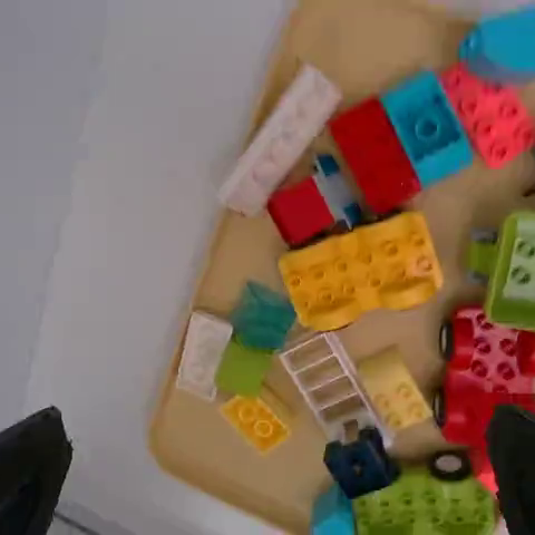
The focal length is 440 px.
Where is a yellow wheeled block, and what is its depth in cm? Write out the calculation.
Pixel: (362, 271)
Edges: (290, 298), (434, 251)
Size in the image = √((434 − 290)² + (298 − 251)²) = 151 px
Real size ≈ 9.5 cm
Distance from the camera = focal length × real size / size in the image = 440 × 9.5 / 151 = 27.7 cm
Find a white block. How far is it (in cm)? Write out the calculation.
Pixel: (281, 138)
Edges: (235, 211), (326, 77)
Size in the image = √((326 − 235)² + (211 − 77)²) = 162 px
Real size ≈ 9.9 cm
Distance from the camera = focal length × real size / size in the image = 440 × 9.9 / 162 = 26.9 cm
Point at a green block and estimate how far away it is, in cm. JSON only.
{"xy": [243, 369], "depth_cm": 31.1}
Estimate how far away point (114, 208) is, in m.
0.333
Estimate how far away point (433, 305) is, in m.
0.299
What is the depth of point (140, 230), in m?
0.332
